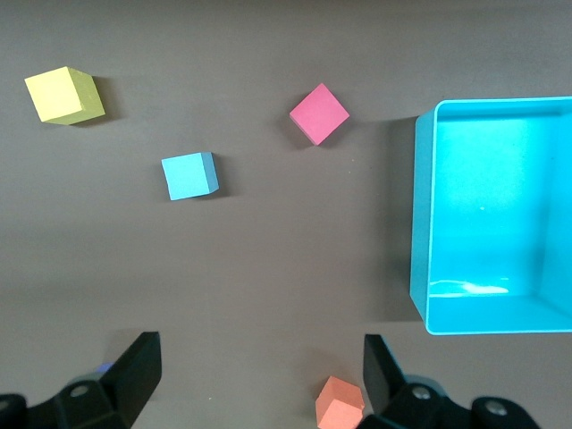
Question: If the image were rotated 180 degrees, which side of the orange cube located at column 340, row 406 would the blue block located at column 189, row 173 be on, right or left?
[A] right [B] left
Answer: A

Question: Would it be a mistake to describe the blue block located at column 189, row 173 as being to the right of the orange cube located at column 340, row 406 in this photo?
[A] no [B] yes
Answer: B

